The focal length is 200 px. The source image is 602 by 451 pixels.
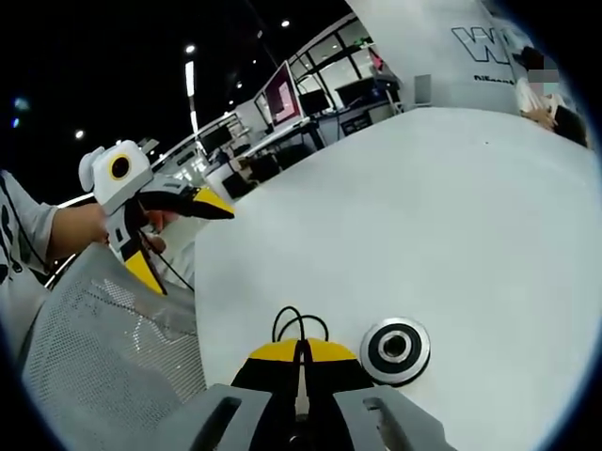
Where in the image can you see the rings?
[298,325]

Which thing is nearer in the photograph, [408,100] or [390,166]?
[390,166]

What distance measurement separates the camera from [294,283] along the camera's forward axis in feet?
0.641

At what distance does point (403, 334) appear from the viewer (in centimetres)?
9.4

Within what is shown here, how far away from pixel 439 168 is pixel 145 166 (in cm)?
38.6

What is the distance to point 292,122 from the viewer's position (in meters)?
0.585

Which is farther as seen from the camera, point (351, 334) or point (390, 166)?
point (390, 166)

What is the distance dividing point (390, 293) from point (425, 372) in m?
0.068

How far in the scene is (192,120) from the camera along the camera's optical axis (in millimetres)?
2936

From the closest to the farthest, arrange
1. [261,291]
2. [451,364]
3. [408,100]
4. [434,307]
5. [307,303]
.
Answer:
[451,364] < [434,307] < [307,303] < [261,291] < [408,100]

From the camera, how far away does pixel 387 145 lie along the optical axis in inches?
15.37

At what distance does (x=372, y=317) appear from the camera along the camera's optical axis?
13.1 cm

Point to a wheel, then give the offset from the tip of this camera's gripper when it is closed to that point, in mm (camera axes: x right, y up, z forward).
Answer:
(395, 349), offset (48, 0, -35)

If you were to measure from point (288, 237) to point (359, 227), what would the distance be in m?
0.098

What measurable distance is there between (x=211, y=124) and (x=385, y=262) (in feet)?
13.955

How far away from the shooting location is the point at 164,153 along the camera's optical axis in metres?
3.065

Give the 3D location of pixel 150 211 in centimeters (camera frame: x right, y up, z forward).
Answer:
(-20.3, 3.7, 20.6)

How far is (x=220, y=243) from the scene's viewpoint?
1.179 ft

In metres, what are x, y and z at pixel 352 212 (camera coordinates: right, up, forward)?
(0.062, 0.034, 0.245)
